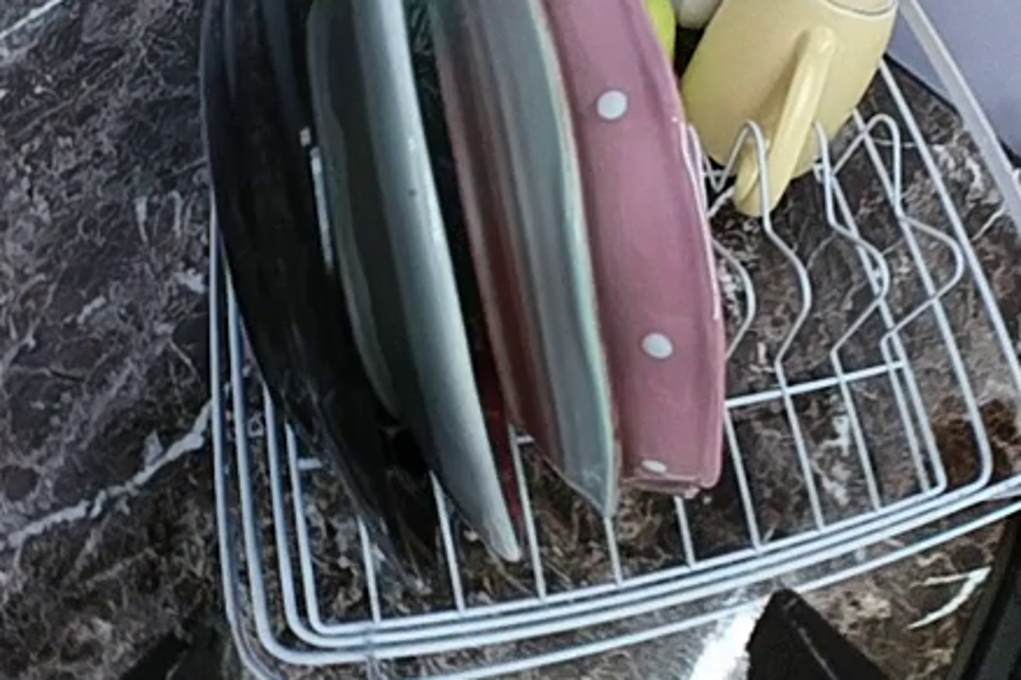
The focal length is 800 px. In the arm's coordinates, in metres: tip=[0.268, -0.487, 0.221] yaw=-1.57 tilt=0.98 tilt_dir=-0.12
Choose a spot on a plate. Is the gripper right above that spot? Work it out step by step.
Plate: pixel (635, 143)
Going straight down, the gripper lands at: (399, 658)
Offset right in the image ≈ 0.034 m
Offset up in the image ≈ 0.098 m
Image right, in the arm's axes = (cos(yaw), sin(yaw)) = (cos(-1.57), sin(-1.57)) = (0.001, -1.000)
Image up, in the arm's axes = (-sin(yaw), cos(yaw)) = (1.000, 0.001)
Move = offset right · image right + offset up · image up = 0.034 · (0.001, -1.000) + 0.098 · (1.000, 0.001) = (0.098, -0.034) m
New position = tip + move = (0.268, -0.487) + (0.098, -0.034) = (0.366, -0.521) m
Distance to move = √(0.098² + (-0.034)²) = 0.104 m
Lined up (within 0.02 m)? 0.104 ≥ 0.02, so no
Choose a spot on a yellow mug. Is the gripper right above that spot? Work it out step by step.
Yellow mug: pixel (796, 38)
Going straight down, the gripper lands at: (399, 658)
Offset right in the image ≈ 0.139 m
Offset up in the image ≈ 0.214 m
Image right, in the arm's axes = (cos(yaw), sin(yaw)) = (cos(-1.57), sin(-1.57)) = (0.001, -1.000)
Image up, in the arm's axes = (-sin(yaw), cos(yaw)) = (1.000, 0.001)
Move = offset right · image right + offset up · image up = 0.139 · (0.001, -1.000) + 0.214 · (1.000, 0.001) = (0.214, -0.139) m
New position = tip + move = (0.268, -0.487) + (0.214, -0.139) = (0.482, -0.626) m
Distance to move = √(0.214² + (-0.139)²) = 0.255 m
Lined up (within 0.02 m)? 0.255 ≥ 0.02, so no
